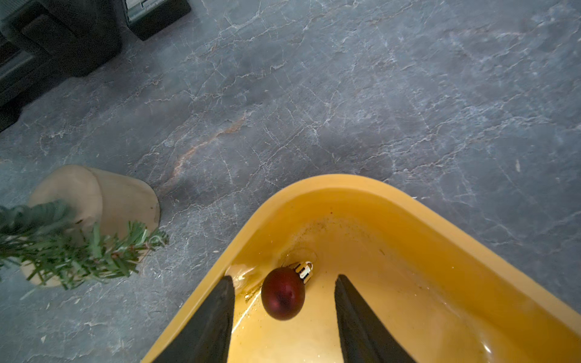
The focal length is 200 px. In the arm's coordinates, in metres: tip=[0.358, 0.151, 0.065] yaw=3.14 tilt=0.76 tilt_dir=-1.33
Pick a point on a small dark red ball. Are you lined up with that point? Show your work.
Small dark red ball: at (283, 295)
Where the gripper would land if lowered straight down: (298, 278)
Offset right in the image ≈ -0.009 m
Offset up in the image ≈ -0.008 m
Image right, in the arm's axes = (cos(yaw), sin(yaw)) = (cos(3.14), sin(3.14)) = (-1.000, 0.002)
Image up, in the arm's axes = (-sin(yaw), cos(yaw)) = (-0.002, -1.000)
Move = offset right × image right + offset up × image up = -0.009 × (-1.000, 0.002) + (-0.008) × (-0.002, -1.000) = (0.009, 0.008) m
Goal = tip + move = (0.358, 0.151) + (0.009, 0.008) = (0.367, 0.159) m
Length of the move = √(0.009² + 0.008²) = 0.012 m
Lined up (within 0.02 m)? 0.012 < 0.02, so yes
